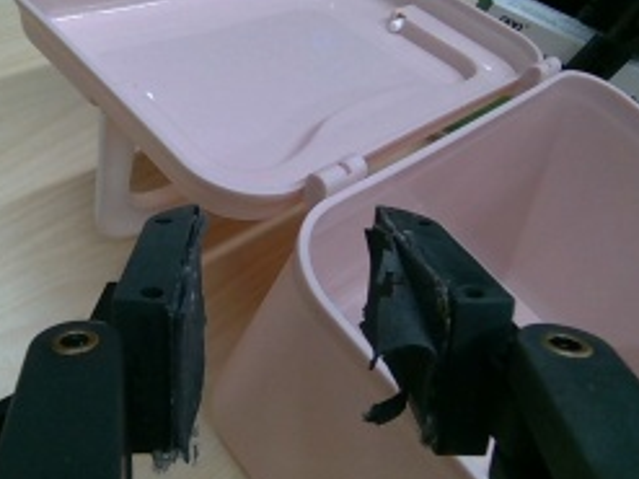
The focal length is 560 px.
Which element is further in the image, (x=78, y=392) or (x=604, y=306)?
(x=604, y=306)

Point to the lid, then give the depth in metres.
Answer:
(262, 58), 0.259 metres

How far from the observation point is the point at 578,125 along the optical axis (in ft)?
0.97

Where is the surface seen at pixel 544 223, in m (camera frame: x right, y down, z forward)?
(0.122, -0.009, 0.329)

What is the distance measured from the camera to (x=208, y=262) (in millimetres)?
288

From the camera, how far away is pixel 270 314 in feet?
0.57

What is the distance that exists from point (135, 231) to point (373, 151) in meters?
0.13

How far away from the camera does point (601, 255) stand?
0.32 meters

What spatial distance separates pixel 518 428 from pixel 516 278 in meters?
0.30

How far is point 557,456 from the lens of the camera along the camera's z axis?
0.200ft

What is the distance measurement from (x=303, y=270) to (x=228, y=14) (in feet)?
0.59

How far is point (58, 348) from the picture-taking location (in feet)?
0.22

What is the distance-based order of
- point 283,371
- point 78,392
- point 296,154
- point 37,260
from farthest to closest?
point 37,260, point 296,154, point 283,371, point 78,392

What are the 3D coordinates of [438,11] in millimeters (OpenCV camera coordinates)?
(64, -126, 317)

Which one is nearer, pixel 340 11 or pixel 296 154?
pixel 296 154

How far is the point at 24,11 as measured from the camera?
200 millimetres

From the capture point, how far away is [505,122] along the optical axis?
24.9cm

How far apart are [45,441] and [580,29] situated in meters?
0.40
